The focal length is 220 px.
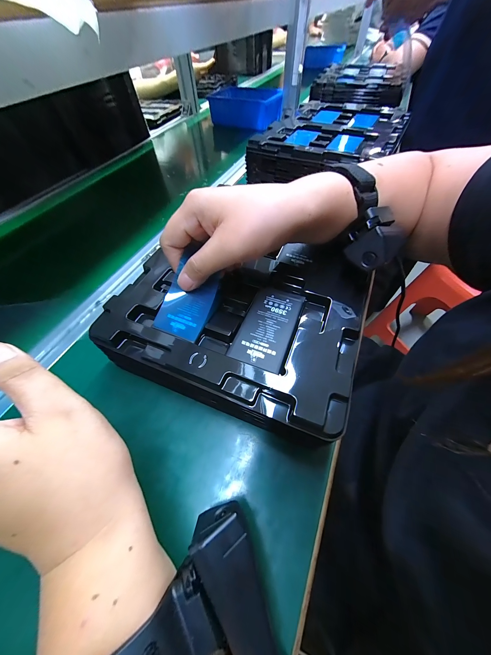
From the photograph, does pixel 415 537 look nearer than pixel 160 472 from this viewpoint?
Yes

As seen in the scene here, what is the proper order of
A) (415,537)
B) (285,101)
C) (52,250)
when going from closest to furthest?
(415,537) < (52,250) < (285,101)

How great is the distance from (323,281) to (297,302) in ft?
0.151

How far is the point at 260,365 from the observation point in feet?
0.569

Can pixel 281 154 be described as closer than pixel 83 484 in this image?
No

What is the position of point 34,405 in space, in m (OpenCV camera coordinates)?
(-0.110, 0.041, 0.117)

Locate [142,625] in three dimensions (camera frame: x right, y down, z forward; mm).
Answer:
(-45, 131, 99)

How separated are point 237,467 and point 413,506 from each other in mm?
123

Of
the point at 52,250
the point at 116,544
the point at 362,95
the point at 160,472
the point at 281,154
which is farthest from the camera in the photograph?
the point at 362,95

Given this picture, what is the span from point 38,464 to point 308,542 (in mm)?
180

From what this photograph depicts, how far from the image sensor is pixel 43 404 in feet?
0.386

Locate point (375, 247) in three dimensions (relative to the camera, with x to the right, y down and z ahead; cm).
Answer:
(10.6, -6.5, 18.2)

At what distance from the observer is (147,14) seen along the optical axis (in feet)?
0.842

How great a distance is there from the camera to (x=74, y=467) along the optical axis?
0.111m

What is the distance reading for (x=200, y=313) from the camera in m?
0.203

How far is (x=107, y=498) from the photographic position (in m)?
0.115

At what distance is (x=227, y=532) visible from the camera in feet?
0.406

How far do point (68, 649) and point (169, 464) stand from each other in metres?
0.099

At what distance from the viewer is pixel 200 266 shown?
0.175 meters

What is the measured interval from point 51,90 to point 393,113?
0.543m

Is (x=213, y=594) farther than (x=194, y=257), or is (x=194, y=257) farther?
(x=194, y=257)

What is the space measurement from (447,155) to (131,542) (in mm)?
400

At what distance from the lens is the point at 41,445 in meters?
0.109
